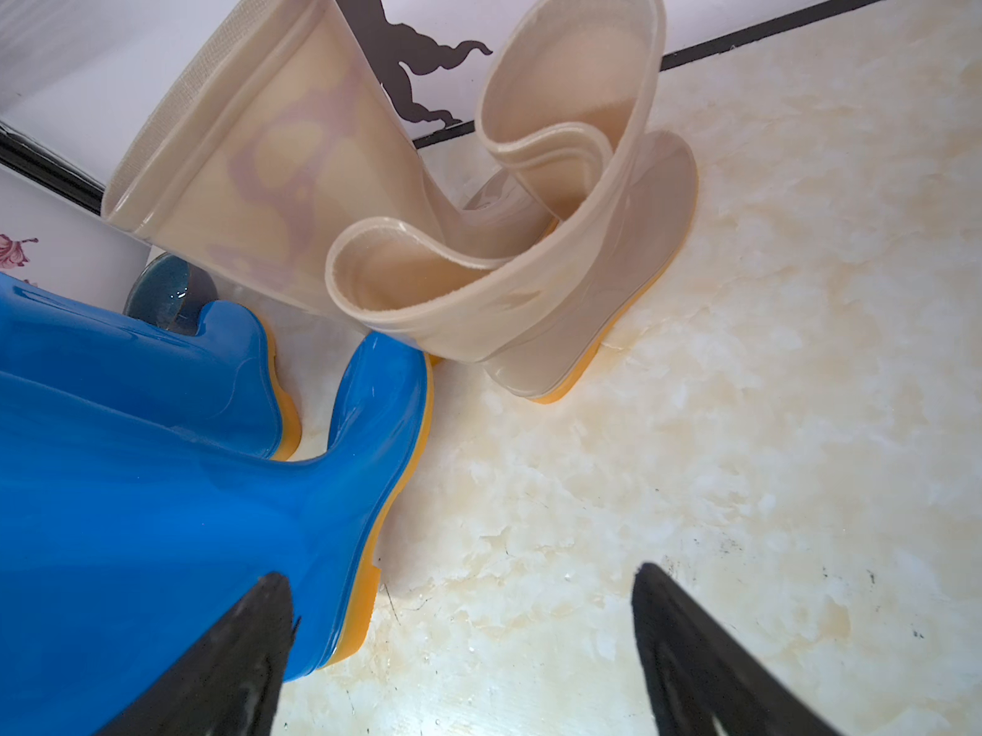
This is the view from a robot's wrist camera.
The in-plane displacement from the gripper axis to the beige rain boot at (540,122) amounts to 2.4 cm to the right and 9.1 cm up.
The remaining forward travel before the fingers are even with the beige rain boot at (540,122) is 8.9 cm.
